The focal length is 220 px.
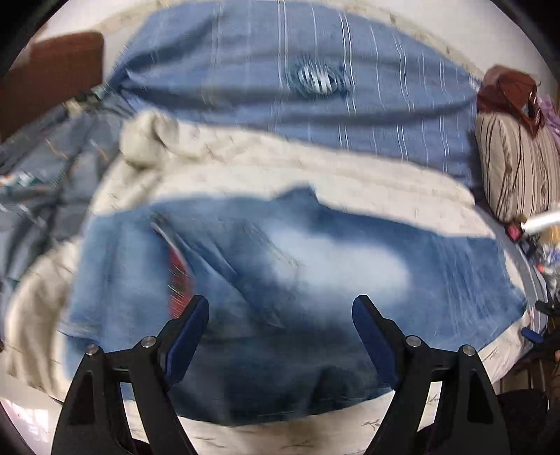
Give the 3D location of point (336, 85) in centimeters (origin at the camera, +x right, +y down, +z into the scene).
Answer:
(13.1, -35.2, 38.5)

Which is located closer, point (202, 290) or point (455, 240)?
point (202, 290)

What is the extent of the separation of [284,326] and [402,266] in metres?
0.156

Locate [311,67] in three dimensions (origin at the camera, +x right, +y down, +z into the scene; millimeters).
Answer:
(75, -399, 374)

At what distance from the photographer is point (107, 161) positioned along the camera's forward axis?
25.0 cm

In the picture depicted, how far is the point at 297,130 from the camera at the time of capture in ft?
1.384

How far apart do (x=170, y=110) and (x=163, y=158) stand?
16.4 cm

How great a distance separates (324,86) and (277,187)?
0.286 meters

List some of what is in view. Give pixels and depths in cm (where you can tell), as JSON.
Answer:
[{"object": "grey patterned cover", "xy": [46, 168]}, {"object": "striped cushion", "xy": [515, 168]}, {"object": "cream quilt", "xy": [245, 165], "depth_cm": 36.5}, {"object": "blue checked pillow", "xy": [280, 105], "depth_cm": 39.2}]

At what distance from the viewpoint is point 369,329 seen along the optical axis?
0.083 meters

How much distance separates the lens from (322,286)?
0.189m

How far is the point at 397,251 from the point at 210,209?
218 mm

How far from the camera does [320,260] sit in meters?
0.208

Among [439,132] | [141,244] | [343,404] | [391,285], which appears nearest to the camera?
[343,404]

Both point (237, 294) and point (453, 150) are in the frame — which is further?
point (453, 150)

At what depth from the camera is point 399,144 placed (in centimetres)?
43.2

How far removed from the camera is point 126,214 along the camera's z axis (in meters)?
0.166

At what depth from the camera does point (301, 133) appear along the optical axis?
426 mm
